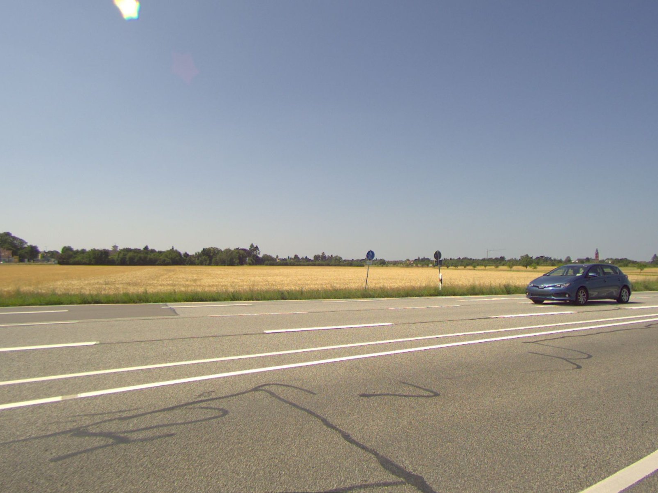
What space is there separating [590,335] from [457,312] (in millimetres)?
3611

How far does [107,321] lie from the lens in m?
9.04

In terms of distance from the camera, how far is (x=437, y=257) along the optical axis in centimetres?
2786

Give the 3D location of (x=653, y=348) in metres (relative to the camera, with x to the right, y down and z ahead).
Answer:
(5.42, 1.64, 7.01)

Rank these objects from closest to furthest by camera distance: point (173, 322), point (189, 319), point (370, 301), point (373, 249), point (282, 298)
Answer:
point (173, 322) → point (189, 319) → point (370, 301) → point (282, 298) → point (373, 249)

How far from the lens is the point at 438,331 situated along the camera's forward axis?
781 centimetres

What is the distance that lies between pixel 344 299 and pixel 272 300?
2.91m

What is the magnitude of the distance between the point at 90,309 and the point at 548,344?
11.7 m

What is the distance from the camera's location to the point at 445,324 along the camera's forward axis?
882 cm

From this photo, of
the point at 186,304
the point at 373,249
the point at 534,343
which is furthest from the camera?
the point at 373,249

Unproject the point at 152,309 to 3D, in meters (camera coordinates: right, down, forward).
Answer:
(-5.22, 1.79, 11.73)

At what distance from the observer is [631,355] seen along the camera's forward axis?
6.44 meters

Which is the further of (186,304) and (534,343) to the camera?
(186,304)

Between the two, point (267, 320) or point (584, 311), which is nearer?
point (267, 320)

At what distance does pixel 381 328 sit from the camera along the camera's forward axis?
26.5ft

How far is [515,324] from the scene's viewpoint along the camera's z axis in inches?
353

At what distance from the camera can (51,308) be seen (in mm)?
12106

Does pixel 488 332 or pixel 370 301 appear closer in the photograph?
pixel 488 332

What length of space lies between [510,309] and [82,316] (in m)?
11.7

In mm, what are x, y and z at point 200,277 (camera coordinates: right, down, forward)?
(-14877, 3440, 46101)

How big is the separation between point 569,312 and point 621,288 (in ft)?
20.3

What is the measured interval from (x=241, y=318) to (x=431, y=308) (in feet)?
19.1

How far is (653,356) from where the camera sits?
21.0 ft
